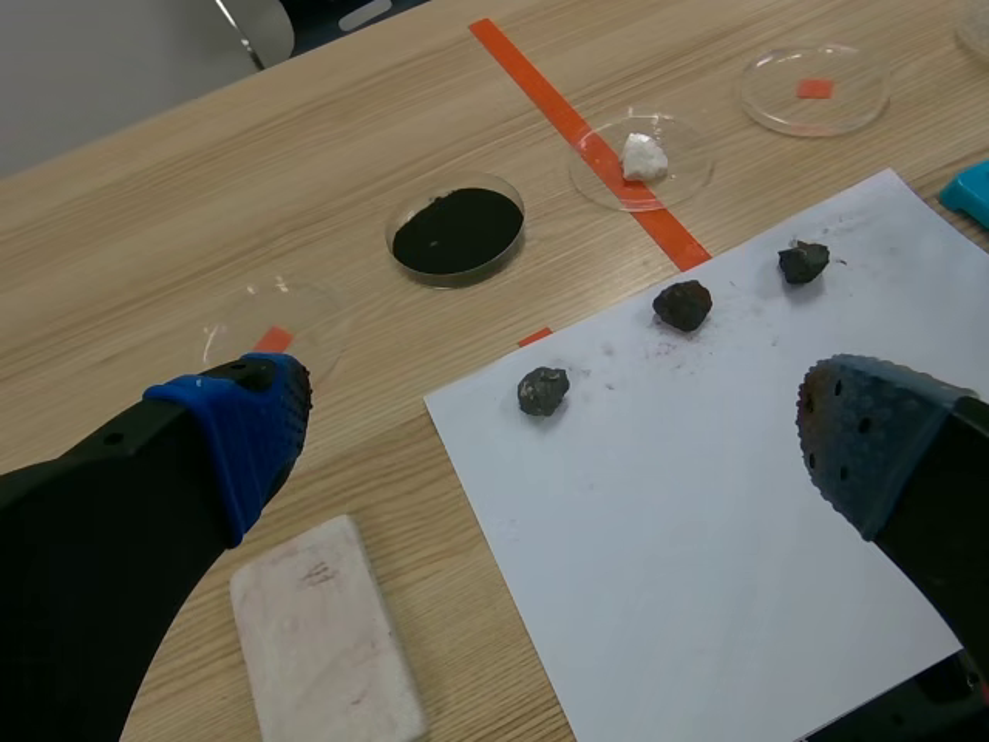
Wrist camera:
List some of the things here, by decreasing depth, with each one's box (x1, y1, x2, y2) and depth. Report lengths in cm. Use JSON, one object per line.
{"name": "petri dish", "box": [739, 43, 890, 138], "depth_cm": 40.1}
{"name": "petri dish", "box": [569, 110, 714, 212], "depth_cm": 39.9}
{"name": "petri dish", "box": [385, 173, 525, 288], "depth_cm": 38.6}
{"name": "black powder", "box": [394, 187, 524, 275], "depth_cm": 38.6}
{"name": "white rock", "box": [621, 133, 669, 181], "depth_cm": 37.8}
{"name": "petri dish", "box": [198, 275, 348, 390], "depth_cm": 37.0}
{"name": "orange tape strip", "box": [253, 326, 294, 352], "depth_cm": 36.7}
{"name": "orange tape strip", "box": [470, 19, 709, 271], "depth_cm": 35.5}
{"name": "dark rock", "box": [652, 280, 712, 332], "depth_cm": 31.4}
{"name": "dark rock", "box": [779, 241, 830, 284], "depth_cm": 31.3}
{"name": "dark rock", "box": [518, 366, 570, 417], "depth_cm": 29.8}
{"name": "white paper sheet", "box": [427, 172, 989, 742], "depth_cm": 28.0}
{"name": "white rectangular block", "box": [230, 516, 427, 742], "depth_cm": 25.0}
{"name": "blue plastic object", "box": [144, 352, 311, 546], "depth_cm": 9.5}

